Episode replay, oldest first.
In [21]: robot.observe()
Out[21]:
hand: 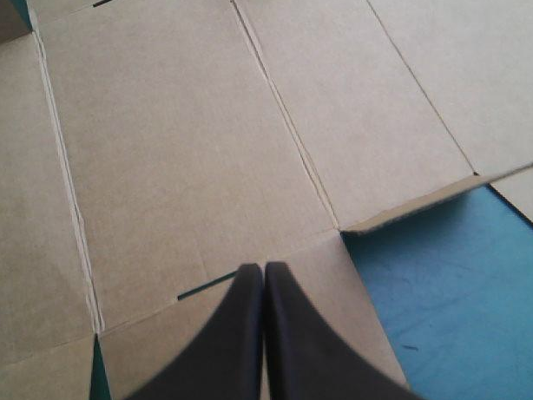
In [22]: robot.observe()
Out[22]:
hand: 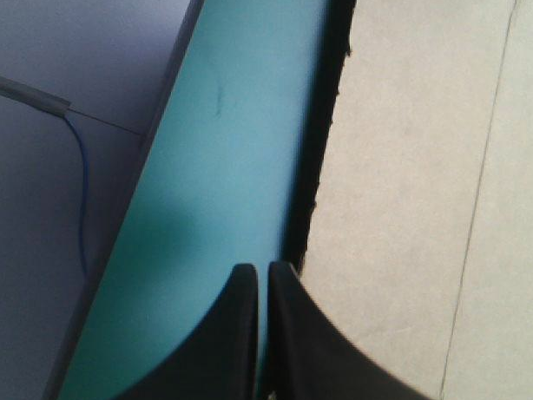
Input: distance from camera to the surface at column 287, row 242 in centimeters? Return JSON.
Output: {"value_cm": 19.5}
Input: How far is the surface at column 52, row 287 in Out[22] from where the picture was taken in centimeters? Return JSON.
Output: {"value_cm": 16.7}
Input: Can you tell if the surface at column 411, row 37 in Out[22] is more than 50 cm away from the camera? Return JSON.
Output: {"value": false}
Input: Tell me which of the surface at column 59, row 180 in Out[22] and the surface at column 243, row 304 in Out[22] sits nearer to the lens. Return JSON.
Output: {"value": "surface at column 243, row 304 in Out[22]"}
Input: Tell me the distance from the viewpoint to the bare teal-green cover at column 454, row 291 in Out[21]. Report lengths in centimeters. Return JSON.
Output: {"value_cm": 27.9}
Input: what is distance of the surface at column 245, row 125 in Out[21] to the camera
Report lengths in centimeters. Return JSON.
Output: {"value_cm": 32.8}
